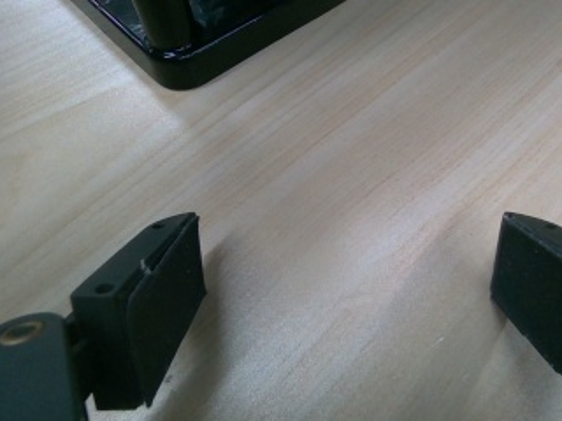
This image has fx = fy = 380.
The distance between the camera and point <150, 53> comes out to 13 centimetres.
The distance between the camera and point <506, 144> comes out to 12 centimetres.
The distance between the camera and point <443, 244> comes out to 11 centimetres.
The distance between the camera and point <195, 99> comes out to 14 centimetres.
The distance between the camera and point <201, 134> comes out to 13 centimetres.
The distance between the camera and point <343, 214> comes out to 11 centimetres.
Seen from the camera, point <385, 171> lies at a depth of 12 centimetres.
